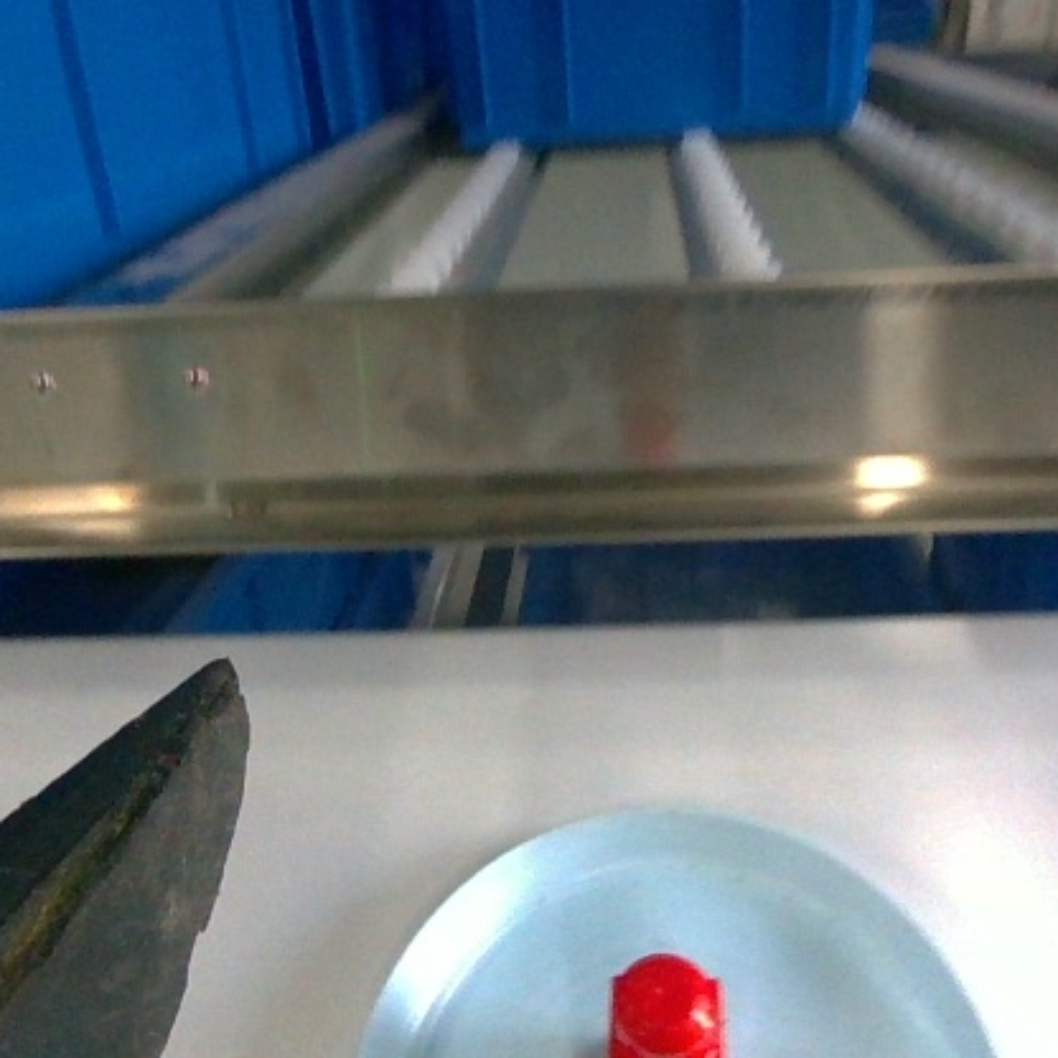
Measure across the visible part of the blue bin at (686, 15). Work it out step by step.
Real span ≈ 33.3 cm
Opposite edges: (444, 28), (870, 6)
Apparent span = √((870 − 444)² + (28 − 6)²) = 427 px
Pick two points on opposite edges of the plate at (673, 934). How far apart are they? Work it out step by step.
Real span ≈ 15.8 cm
Opposite edges: (418, 934), (921, 934)
Apparent span = 921 − 418 = 503 px
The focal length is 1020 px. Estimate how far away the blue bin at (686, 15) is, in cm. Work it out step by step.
Distance = focal length × real span ÷ apparent span = 1020 × 33.3 ÷ 427 = 79.5 cm
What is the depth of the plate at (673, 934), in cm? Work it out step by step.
Distance = focal length × real span ÷ apparent span = 1020 × 15.8 ÷ 503 = 32.0 cm
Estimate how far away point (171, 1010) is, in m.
0.09
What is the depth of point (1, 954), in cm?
6.4
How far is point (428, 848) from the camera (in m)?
0.38
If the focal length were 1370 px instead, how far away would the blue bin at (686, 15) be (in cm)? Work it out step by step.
Distance = focal length × real span ÷ apparent span = 1370 × 33.3 ÷ 427 = 106.8 cm
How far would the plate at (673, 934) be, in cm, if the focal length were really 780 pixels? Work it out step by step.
Distance = focal length × real span ÷ apparent span = 780 × 15.8 ÷ 503 = 24.5 cm
